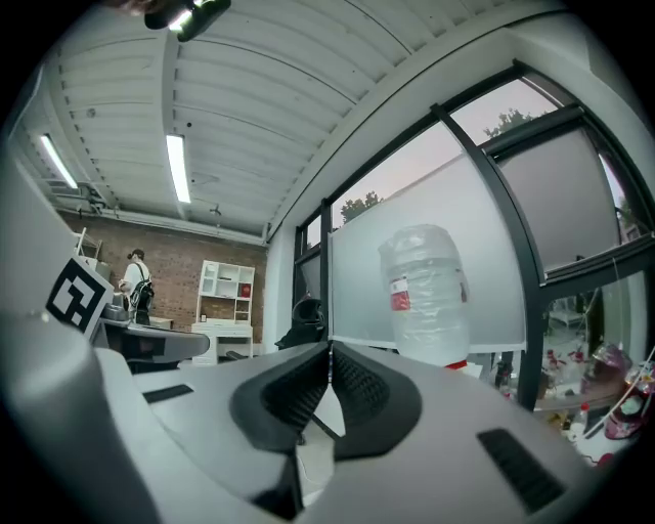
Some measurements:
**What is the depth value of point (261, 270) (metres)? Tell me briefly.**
Roughly 3.24 metres.

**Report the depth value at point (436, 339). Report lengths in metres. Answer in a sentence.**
It's about 0.33 metres away.

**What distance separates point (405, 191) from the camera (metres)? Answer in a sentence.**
I'd estimate 1.08 metres.

